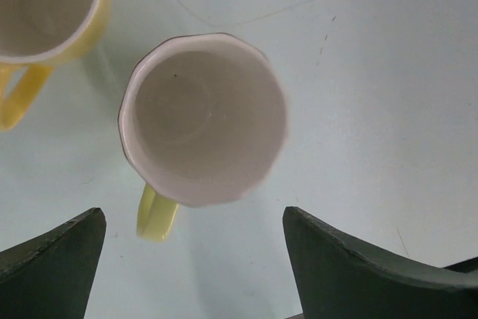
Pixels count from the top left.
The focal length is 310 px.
Quick one: lateral offset from the jaws to the yellow cup at pixel 24,34? In centimeters, please. Round it. Answer in a sentence.
Answer:
Measured left/right from the fingertips, the yellow cup at pixel 24,34 sits 12 cm left.
Looking down the gripper's axis, how far ahead of the tips is the yellow cup at pixel 24,34? In centimeters, please. Round it. Answer in a sentence.
Answer:
For the fingertips to be even with the yellow cup at pixel 24,34, the arm must advance 14 cm.
